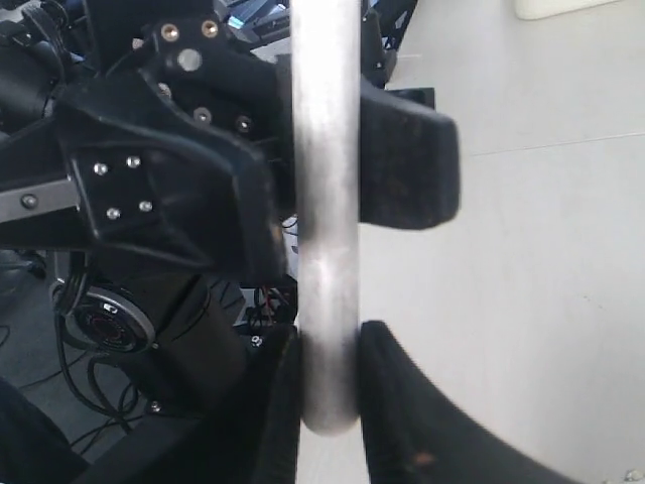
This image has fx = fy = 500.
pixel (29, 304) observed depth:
2.322 m.
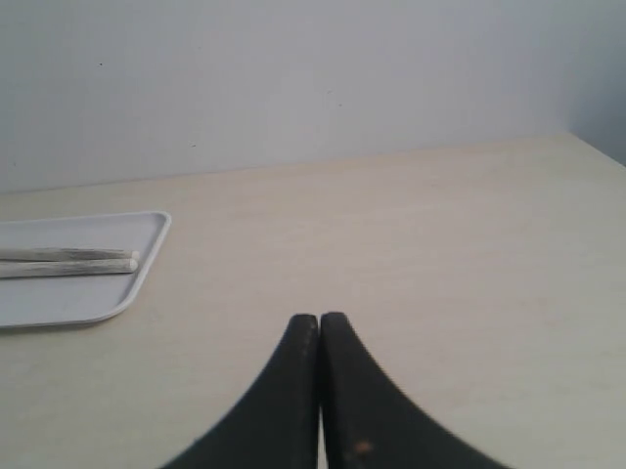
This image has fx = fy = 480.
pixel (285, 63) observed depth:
0.616 m.
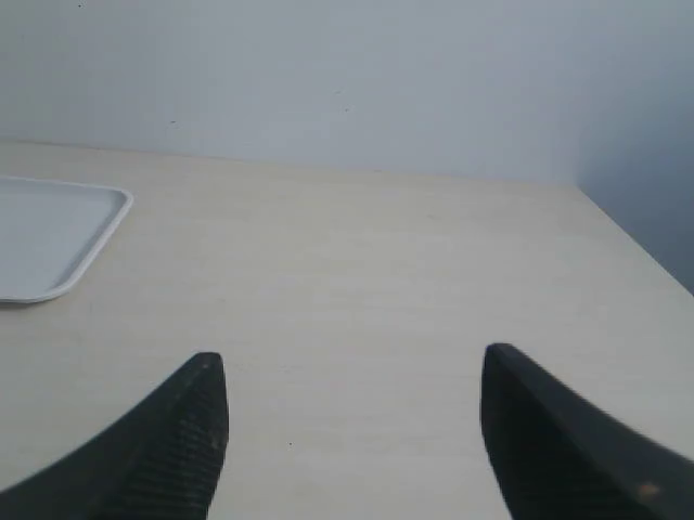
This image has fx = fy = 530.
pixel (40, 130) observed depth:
0.640 m.
